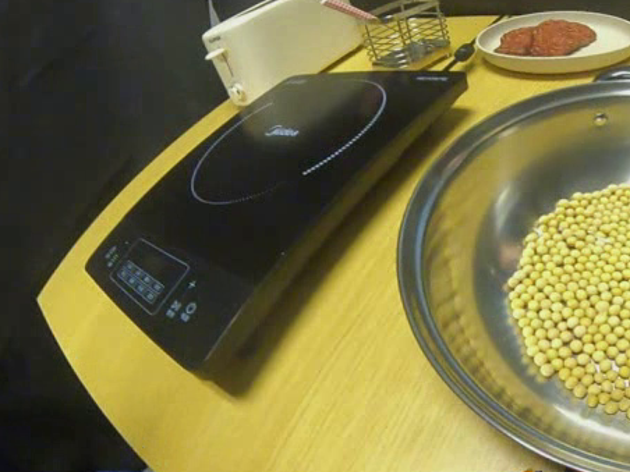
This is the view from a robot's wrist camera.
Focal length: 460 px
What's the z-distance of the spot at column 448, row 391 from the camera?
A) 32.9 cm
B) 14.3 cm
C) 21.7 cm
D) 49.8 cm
C) 21.7 cm
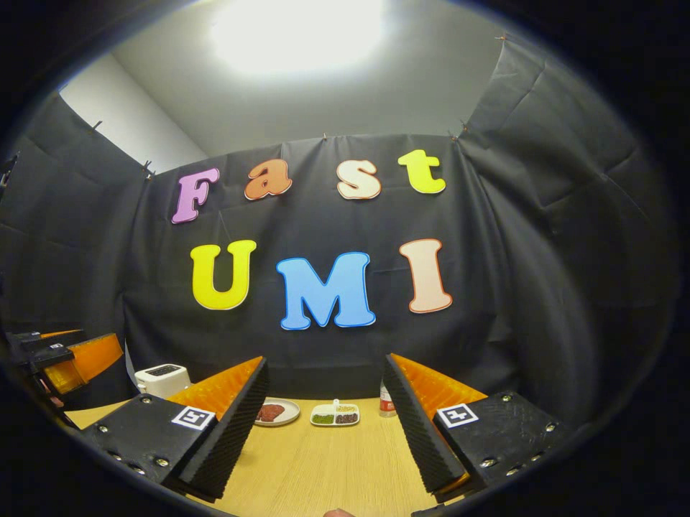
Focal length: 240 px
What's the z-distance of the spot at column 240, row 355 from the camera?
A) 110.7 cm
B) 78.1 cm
B) 78.1 cm
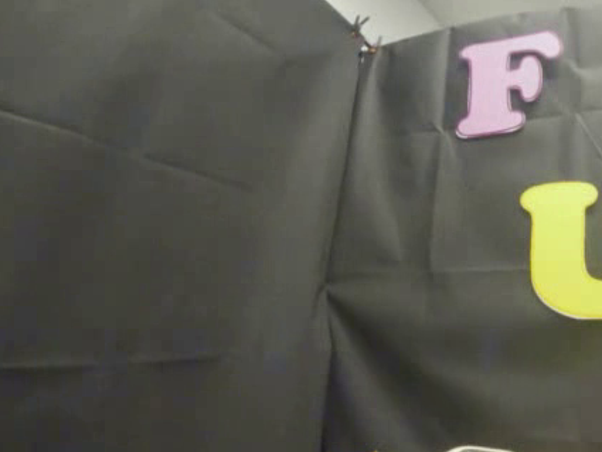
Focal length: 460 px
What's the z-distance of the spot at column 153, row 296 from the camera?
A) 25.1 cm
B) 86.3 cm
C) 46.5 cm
B) 86.3 cm
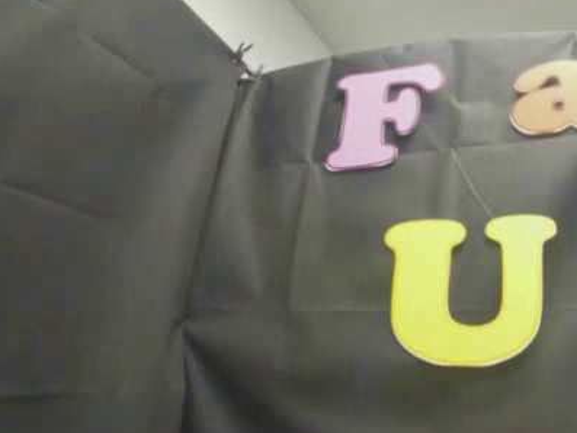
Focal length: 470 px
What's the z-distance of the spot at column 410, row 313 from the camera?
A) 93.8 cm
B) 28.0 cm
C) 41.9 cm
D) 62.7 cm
A) 93.8 cm
